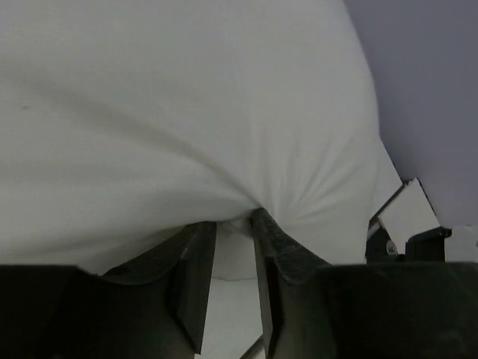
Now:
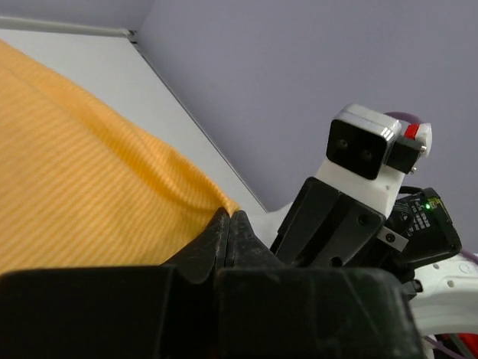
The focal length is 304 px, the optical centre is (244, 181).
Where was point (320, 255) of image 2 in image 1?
moved
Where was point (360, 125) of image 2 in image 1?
moved
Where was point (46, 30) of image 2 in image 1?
out of view
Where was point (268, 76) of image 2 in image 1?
out of view
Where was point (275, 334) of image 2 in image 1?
on the gripper
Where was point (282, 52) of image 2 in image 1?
out of view
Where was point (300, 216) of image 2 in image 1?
moved
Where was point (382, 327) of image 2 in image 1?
on the gripper
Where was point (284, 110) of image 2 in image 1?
out of view
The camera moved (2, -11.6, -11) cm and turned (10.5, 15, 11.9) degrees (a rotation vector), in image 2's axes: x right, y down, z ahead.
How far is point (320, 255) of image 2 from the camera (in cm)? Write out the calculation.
In image 1: it moved, so can't triangulate
Estimated depth ≈ 19.5 cm
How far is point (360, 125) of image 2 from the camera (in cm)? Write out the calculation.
In image 1: it moved, so can't triangulate
Estimated depth ≈ 19.7 cm
